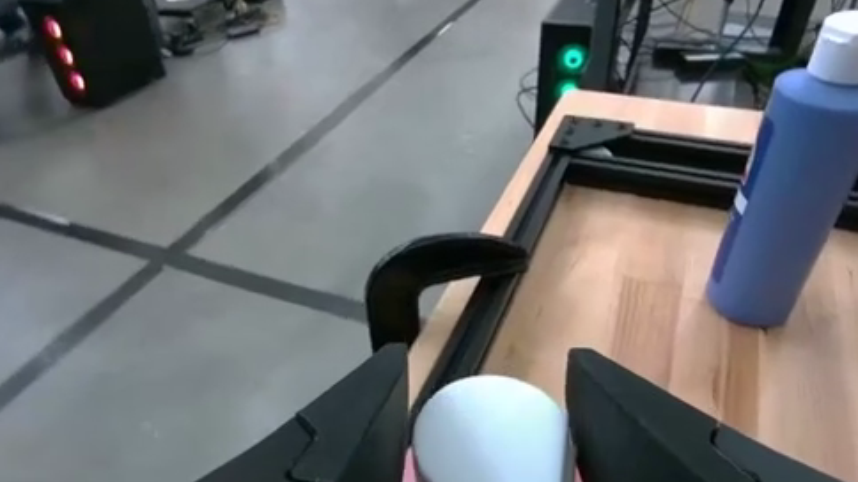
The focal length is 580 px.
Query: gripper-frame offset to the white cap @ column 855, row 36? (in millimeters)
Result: Right by 171 millimeters; up by 72 millimeters; forward by 172 millimeters.
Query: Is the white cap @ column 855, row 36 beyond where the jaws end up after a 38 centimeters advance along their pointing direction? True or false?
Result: False.
